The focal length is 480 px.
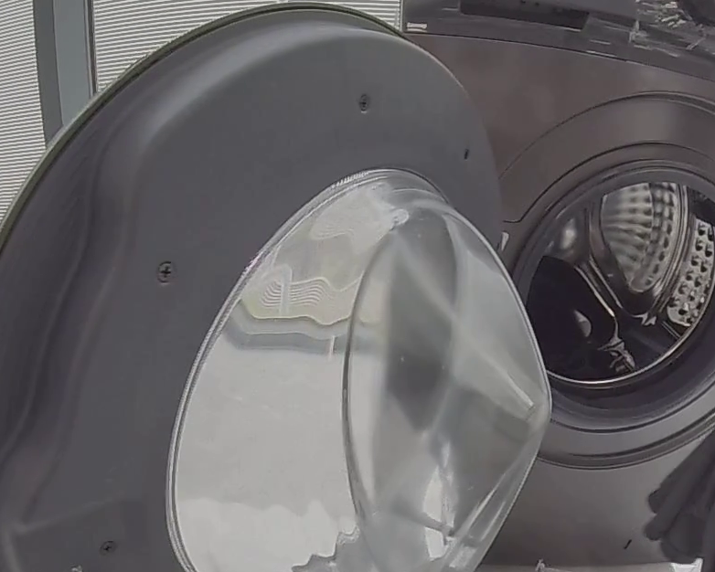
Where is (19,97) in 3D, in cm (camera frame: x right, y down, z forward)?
(-87.0, -52.7, 103.4)

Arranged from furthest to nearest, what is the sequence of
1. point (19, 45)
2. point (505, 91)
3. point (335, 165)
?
point (19, 45)
point (505, 91)
point (335, 165)

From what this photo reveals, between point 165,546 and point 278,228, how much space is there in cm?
15.8

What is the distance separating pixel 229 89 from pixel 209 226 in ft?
0.166

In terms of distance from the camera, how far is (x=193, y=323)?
0.176 meters

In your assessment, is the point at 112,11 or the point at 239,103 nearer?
the point at 239,103

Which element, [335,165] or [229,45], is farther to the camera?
[335,165]

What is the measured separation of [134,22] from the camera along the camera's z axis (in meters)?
1.087

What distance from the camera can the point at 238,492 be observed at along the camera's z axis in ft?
0.690

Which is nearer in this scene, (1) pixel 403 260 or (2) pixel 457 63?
(1) pixel 403 260

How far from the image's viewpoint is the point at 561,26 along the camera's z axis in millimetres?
401

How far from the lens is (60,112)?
40.25 inches

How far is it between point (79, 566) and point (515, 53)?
1.623ft

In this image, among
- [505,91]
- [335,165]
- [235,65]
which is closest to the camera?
[235,65]

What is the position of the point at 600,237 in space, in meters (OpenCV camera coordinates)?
(0.406, -0.087, 0.761)

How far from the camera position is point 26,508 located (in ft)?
0.430

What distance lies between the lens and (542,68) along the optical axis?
1.371 ft

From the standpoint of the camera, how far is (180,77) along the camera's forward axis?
0.157 m

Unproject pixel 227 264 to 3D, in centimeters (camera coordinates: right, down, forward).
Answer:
(-5.1, -0.9, 18.3)

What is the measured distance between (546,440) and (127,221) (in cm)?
57.7

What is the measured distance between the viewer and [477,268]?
29.2 cm

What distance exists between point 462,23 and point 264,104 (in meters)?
0.316

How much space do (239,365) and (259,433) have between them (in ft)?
0.121
